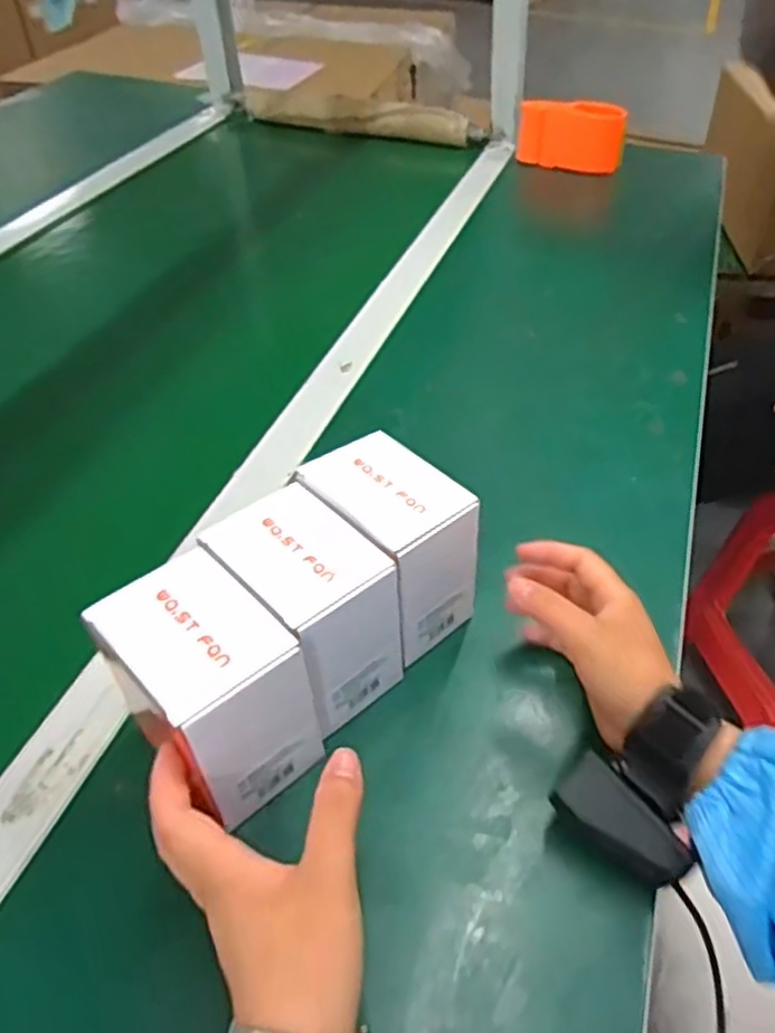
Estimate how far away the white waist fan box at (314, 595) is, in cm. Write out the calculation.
Opposite edges: (258, 500), (384, 694)
Actual size ≈ 12.7 cm
Size in pixels = √((384 − 258)² + (694 − 500)²) = 231 px
Focal length ≈ 760 px
Depth = focal length × actual size ÷ size in pixels = 760 × 12.7 ÷ 231 = 41.8 cm
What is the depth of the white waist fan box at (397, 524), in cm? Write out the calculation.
Opposite edges: (357, 440), (465, 623)
Actual size ≈ 12.7 cm
Size in pixels = √((465 − 357)² + (623 − 440)²) = 212 px
Depth = focal length × actual size ÷ size in pixels = 760 × 12.7 ÷ 212 = 45.5 cm
